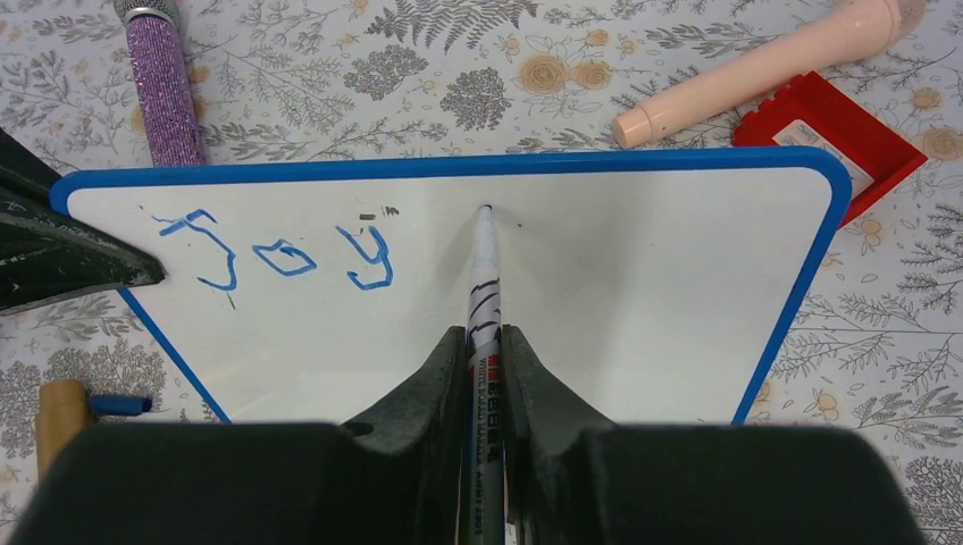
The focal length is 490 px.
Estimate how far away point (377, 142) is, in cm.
41.0
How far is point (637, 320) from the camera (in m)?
0.212
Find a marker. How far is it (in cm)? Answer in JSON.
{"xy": [483, 477], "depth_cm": 10.1}
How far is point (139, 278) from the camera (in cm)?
20.9
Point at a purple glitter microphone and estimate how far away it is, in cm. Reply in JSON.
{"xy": [161, 87], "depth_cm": 40.8}
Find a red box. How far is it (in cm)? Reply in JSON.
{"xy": [811, 116], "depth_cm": 36.6}
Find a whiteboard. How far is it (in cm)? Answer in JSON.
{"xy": [663, 244], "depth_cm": 18.4}
